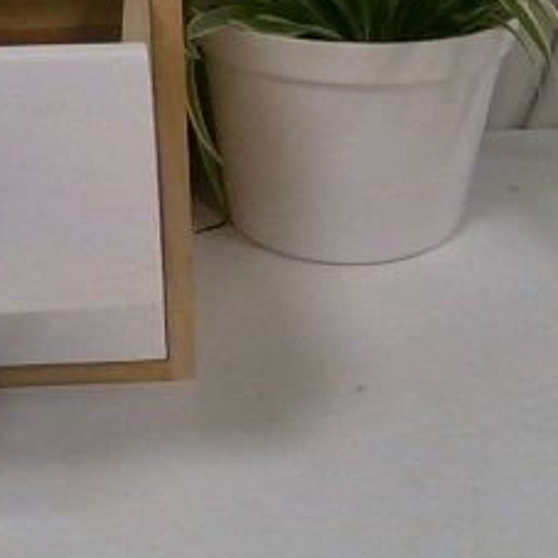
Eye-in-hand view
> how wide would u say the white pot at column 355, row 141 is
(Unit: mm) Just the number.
140
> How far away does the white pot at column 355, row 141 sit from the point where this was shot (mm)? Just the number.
488
